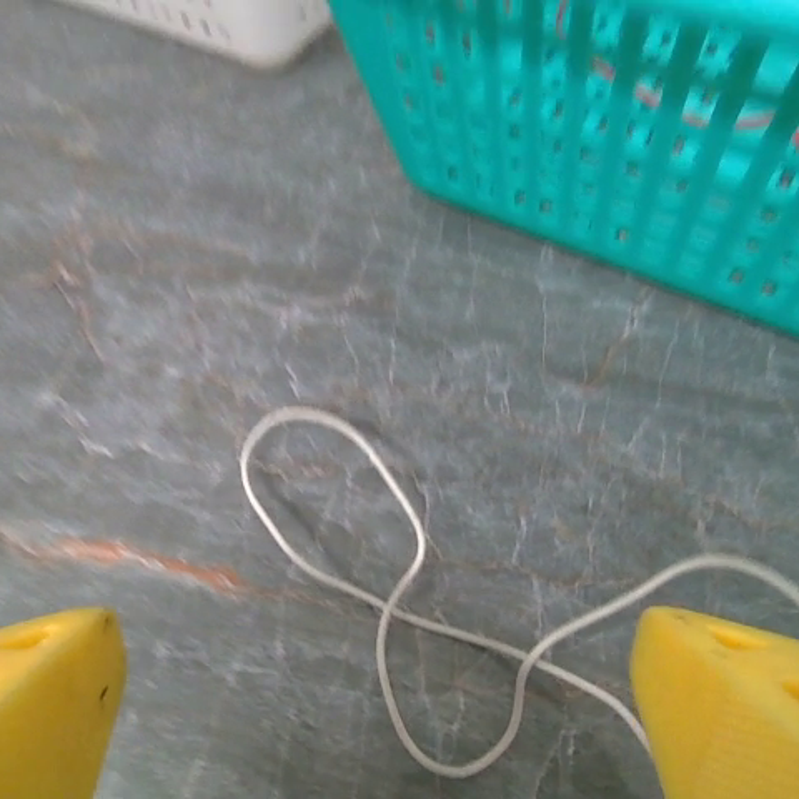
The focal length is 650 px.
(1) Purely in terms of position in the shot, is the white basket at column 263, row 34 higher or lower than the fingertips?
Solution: In the shot, the white basket at column 263, row 34 appears higher than the fingertips.
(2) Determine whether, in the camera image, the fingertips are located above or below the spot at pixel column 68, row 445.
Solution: In the camera image, the fingertips are below the spot at pixel column 68, row 445.
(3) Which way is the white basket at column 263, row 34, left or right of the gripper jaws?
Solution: For the white basket at column 263, row 34, it's left.
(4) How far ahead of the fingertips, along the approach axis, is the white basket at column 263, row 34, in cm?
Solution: The white basket at column 263, row 34 is 22.1 cm ahead.
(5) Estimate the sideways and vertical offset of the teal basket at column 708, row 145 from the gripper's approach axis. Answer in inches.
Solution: Aligning the claw with the teal basket at column 708, row 145 in the gripper's own frame takes 2.7 in to the right and 2.4 in up.
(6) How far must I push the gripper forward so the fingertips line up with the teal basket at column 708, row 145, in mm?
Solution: The teal basket at column 708, row 145 is 74 mm ahead.
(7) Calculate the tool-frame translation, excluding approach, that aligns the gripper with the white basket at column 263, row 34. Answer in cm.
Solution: You'd move 4.5 cm to the left and 8.9 cm up.
